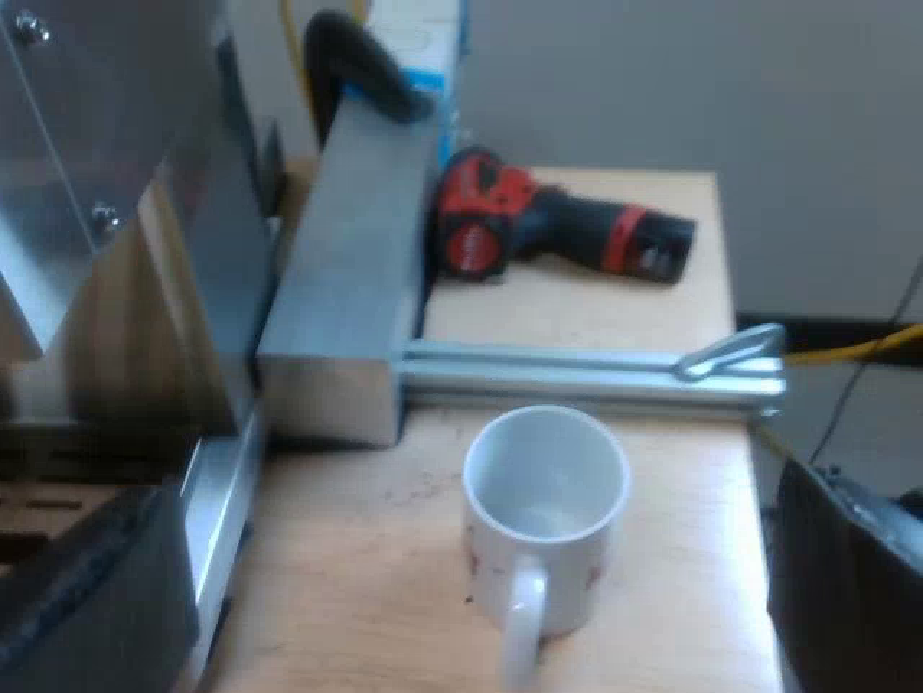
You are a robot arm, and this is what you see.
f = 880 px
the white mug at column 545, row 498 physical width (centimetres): 7.0
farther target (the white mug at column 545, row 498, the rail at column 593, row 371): rail
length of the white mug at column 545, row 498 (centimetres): 12.3
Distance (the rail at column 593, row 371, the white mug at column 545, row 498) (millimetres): 112
